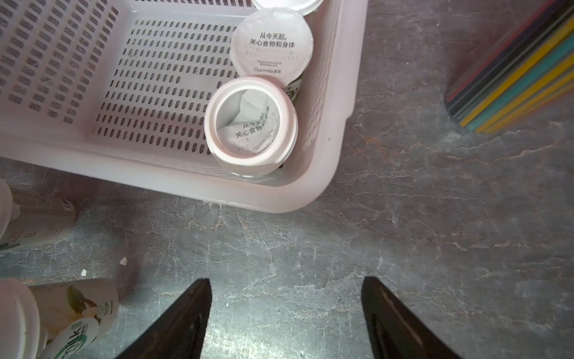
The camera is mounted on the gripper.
If I drew a straight line from the surface at (x=131, y=146) to the surface at (x=329, y=140), how long would it be?

0.252 metres

Give me the range from the camera to the surface at (x=189, y=126).

0.245 metres

Can you tell if the surface at (x=282, y=45) is more than 0.11 metres away from the camera?

yes

Straight-line distance, the surface at (x=299, y=75) to the surface at (x=282, y=45)?

0.035 metres

